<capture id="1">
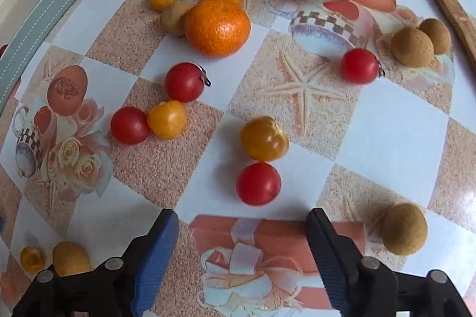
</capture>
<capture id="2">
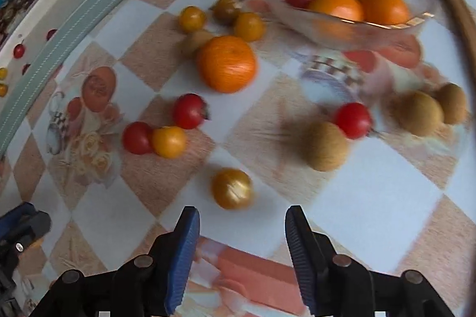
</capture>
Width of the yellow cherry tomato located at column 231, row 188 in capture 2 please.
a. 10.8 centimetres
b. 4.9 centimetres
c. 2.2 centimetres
c
